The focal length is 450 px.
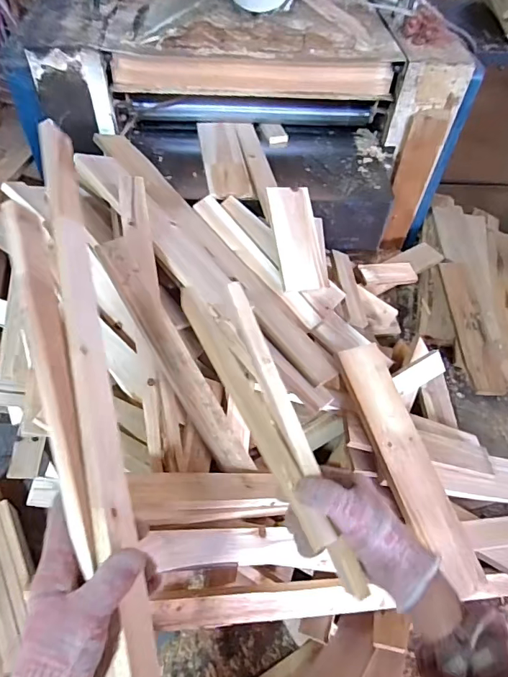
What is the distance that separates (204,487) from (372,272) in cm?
63.0

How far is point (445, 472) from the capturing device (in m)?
0.682

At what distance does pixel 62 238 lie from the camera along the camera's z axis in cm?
48.8

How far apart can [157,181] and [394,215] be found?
1.885 ft

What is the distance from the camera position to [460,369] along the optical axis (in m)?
0.932

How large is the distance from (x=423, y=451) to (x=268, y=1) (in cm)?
77.4

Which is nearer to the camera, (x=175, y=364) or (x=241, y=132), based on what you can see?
(x=175, y=364)

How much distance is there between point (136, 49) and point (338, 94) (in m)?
0.385

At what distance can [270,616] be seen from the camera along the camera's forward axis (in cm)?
53.3

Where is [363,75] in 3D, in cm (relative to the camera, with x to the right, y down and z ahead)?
(20.8, -49.9, 85.4)

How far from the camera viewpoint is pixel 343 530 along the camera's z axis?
1.311 feet

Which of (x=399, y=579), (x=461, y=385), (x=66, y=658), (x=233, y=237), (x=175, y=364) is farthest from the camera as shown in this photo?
(x=461, y=385)

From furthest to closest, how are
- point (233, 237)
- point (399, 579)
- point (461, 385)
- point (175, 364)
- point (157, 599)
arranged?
point (461, 385) > point (233, 237) > point (175, 364) > point (157, 599) > point (399, 579)

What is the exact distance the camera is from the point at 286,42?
2.660 ft

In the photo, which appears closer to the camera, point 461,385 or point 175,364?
point 175,364

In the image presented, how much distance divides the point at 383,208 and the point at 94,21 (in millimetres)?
640

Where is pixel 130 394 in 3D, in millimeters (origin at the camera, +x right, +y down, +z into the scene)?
(-176, 81, 643)

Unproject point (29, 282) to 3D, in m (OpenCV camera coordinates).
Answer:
(-0.215, -0.054, 0.434)

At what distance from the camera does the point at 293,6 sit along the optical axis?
2.578ft

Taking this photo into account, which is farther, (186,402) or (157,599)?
(186,402)

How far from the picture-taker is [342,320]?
777mm

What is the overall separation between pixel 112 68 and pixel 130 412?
63.4 centimetres

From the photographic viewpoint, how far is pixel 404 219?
1.084 metres
